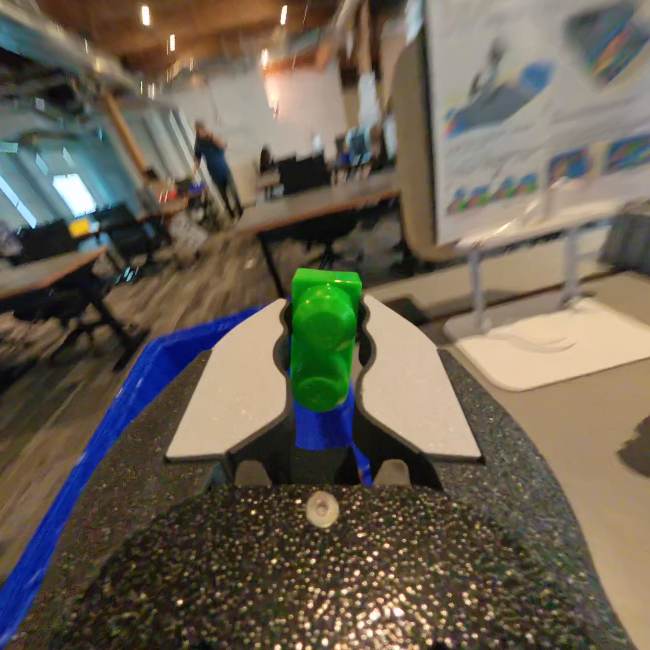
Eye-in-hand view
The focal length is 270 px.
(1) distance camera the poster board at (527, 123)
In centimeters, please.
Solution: 30.5
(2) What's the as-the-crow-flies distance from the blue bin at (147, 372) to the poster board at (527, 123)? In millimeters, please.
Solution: 564
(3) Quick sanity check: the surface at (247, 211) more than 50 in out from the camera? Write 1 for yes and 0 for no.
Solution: 1
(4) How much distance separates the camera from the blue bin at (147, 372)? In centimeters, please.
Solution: 38.4
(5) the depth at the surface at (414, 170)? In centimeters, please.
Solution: 31.4
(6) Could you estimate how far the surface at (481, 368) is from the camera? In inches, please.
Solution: 14.6
